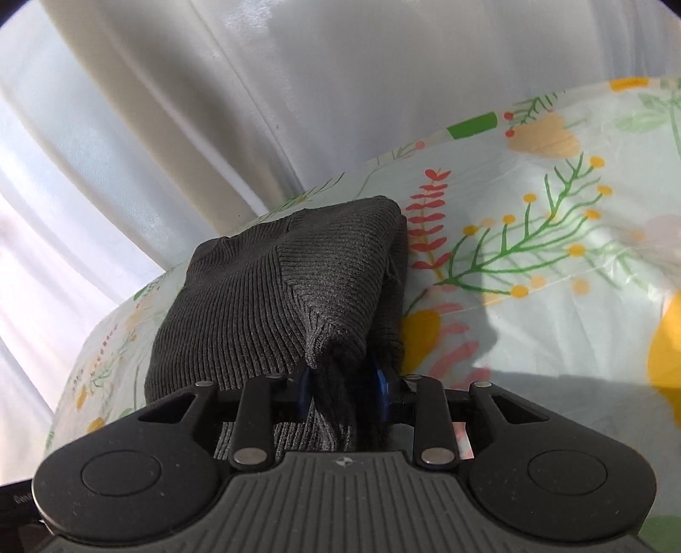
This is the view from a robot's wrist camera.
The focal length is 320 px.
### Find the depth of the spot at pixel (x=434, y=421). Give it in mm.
Approx. 70 millimetres.

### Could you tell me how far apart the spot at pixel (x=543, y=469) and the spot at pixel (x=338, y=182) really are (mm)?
Approx. 356 millimetres.

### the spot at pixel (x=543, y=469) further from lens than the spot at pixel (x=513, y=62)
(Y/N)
N.

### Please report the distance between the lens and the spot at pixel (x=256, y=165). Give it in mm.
Approx. 406 millimetres.

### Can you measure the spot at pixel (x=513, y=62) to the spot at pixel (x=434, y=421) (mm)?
Approx. 421 millimetres.

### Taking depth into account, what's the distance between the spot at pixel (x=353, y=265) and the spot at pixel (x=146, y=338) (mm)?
Approx. 386 millimetres.

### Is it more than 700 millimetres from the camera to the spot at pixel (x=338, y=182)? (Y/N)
N.

